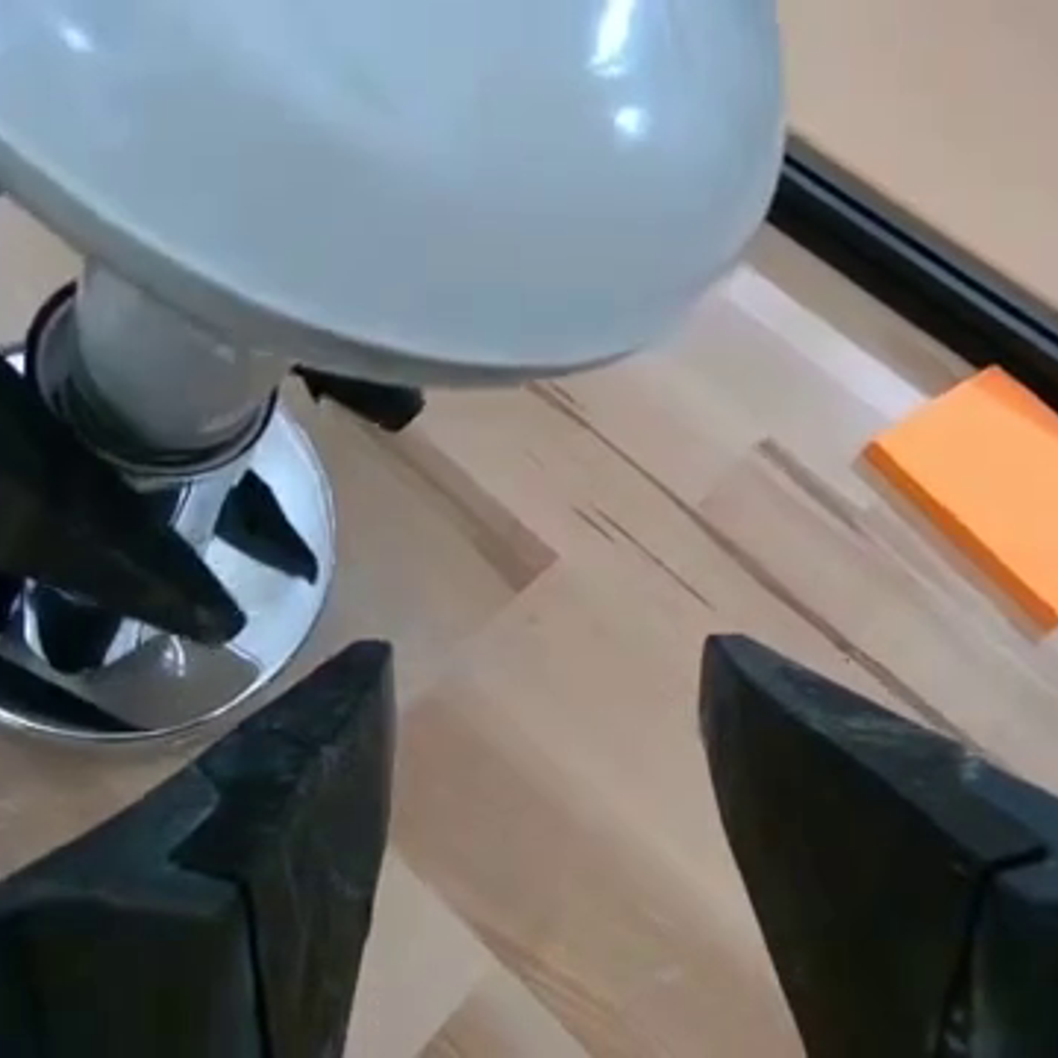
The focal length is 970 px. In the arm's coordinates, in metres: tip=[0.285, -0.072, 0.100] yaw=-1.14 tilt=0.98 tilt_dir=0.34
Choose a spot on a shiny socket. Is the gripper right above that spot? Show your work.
Shiny socket: pixel (186, 683)
Spot straight below the gripper: (446, 931)
Error right in the image: about -0.061 m
Error up in the image: about 0.049 m
Image right, in the arm's axes = (cos(yaw), sin(yaw)) = (cos(-1.14), sin(-1.14)) = (0.418, -0.909)
Image up, in the arm's axes = (-sin(yaw), cos(yaw)) = (0.909, 0.418)
Move = error right * image right + error up * image up = -0.061 * (0.418, -0.909) + 0.049 * (0.909, 0.418) = (0.019, 0.076) m
Goal = tip + move = (0.285, -0.072) + (0.019, 0.076) = (0.304, 0.004) m
Distance to move = sqrt(0.019^2 + 0.076^2) = 0.078 m
Lined up (within 0.02 m)? 0.078 >= 0.02, so no
